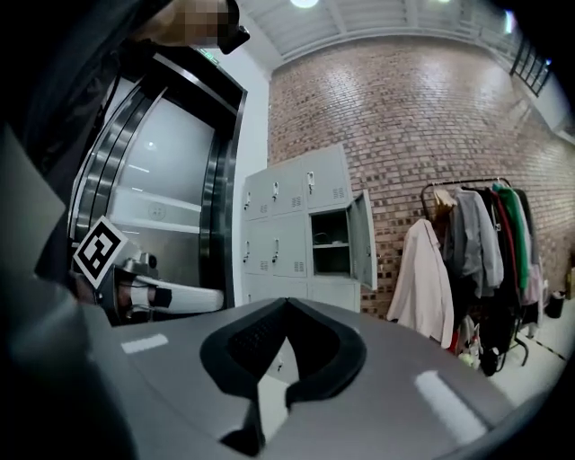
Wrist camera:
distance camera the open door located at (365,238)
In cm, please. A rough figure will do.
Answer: Around 55 centimeters.
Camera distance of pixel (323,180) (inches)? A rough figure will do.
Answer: Around 34 inches.
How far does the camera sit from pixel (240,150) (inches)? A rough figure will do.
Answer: Around 51 inches.
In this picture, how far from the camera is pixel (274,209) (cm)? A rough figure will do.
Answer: Around 103 centimeters.
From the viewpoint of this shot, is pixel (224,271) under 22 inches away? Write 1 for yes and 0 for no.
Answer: 0
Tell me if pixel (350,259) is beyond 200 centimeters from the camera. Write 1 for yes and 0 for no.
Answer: 0
